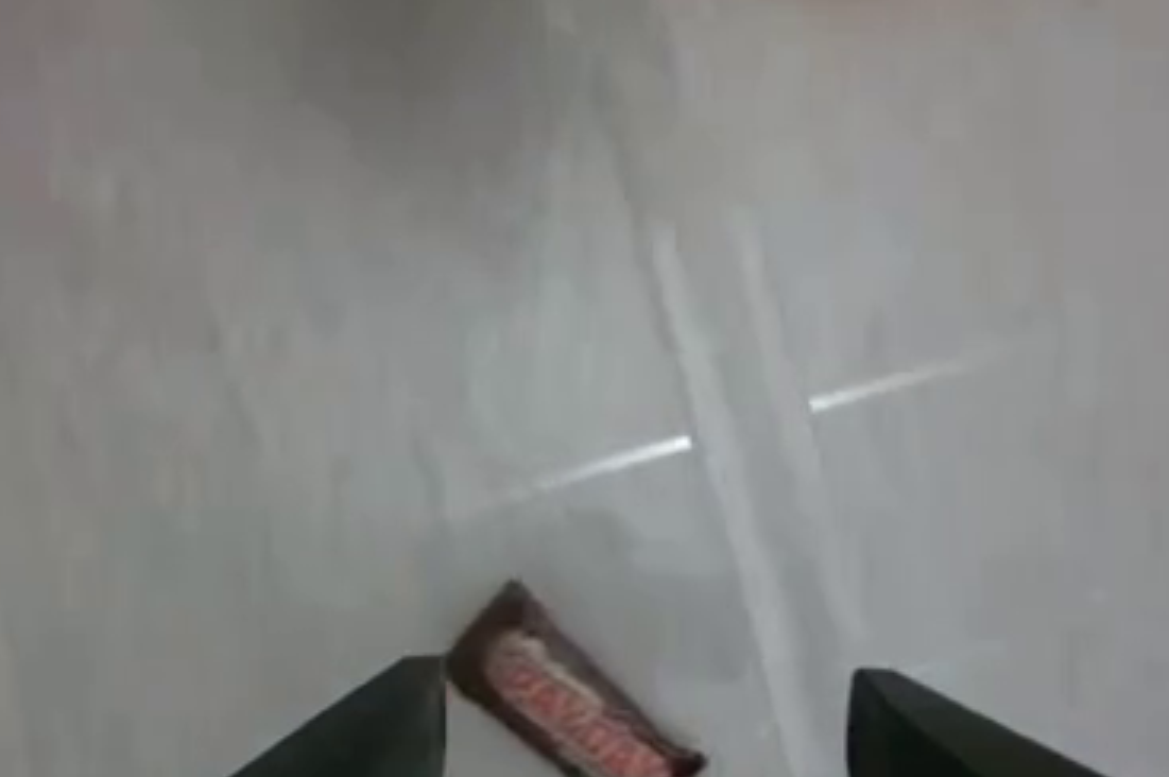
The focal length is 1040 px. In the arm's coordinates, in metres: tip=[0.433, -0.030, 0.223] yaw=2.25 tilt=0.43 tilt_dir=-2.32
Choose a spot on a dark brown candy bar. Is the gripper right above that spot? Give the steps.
Dark brown candy bar: at (523, 667)
Spot straight below the gripper: (634, 625)
Offset right in the image ≈ -0.033 m
Offset up in the image ≈ -0.013 m
Image right, in the arm's axes = (cos(yaw), sin(yaw)) = (cos(2.25), sin(2.25)) = (-0.628, 0.778)
Image up, in the arm's axes = (-sin(yaw), cos(yaw)) = (-0.778, -0.628)
Move = offset right × image right + offset up × image up = -0.033 × (-0.628, 0.778) + (-0.013) × (-0.778, -0.628) = (0.031, -0.018) m
Goal = tip + move = (0.433, -0.030) + (0.031, -0.018) = (0.464, -0.048) m
Length of the move = √(0.031² + (-0.018)²) = 0.036 m
Lined up (within 0.02 m)? 0.036 ≥ 0.02, so no
